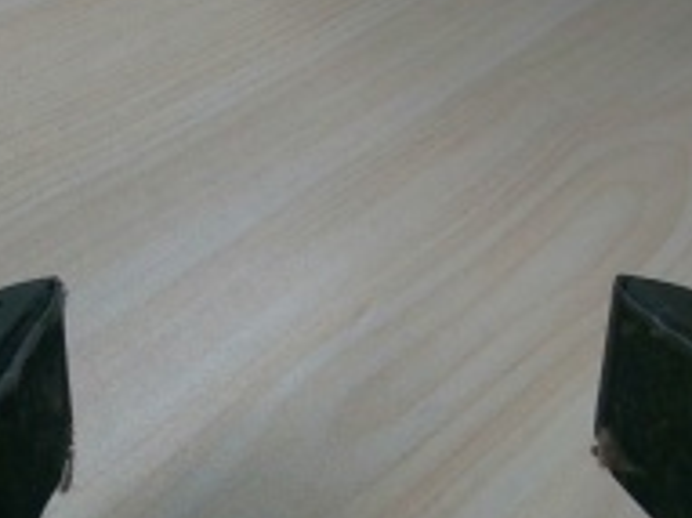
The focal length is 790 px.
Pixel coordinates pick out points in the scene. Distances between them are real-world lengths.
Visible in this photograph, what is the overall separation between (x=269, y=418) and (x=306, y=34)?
105 mm

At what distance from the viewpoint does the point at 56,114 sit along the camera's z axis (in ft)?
0.545

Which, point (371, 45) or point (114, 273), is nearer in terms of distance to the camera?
point (114, 273)

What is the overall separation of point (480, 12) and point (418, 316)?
10.4cm

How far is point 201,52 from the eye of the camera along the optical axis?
0.187 meters

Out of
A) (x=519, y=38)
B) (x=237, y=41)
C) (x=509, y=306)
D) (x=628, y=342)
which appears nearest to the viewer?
(x=628, y=342)

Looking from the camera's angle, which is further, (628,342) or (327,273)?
(327,273)

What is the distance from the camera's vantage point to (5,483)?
0.074 metres

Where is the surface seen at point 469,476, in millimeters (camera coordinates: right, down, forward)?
(22, 40, 145)

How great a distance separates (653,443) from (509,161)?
0.114m

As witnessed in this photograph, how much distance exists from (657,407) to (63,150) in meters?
0.125

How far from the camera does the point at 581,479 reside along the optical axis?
0.151 meters

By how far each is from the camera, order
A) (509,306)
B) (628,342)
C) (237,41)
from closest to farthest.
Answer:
(628,342) < (509,306) < (237,41)

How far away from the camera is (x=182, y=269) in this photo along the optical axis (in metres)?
0.153

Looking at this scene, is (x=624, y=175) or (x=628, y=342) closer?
(x=628, y=342)

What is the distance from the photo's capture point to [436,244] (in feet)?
0.569

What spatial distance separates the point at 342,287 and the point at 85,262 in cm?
5.1

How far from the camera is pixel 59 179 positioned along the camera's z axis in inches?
6.18

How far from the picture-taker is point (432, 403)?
0.151 meters

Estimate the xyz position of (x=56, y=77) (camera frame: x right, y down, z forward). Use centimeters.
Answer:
(-6.5, -4.1, 17.2)

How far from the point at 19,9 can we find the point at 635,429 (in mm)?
161

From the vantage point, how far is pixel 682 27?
245 mm

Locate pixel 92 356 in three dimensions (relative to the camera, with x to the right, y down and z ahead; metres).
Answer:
(-0.046, 0.018, 0.138)
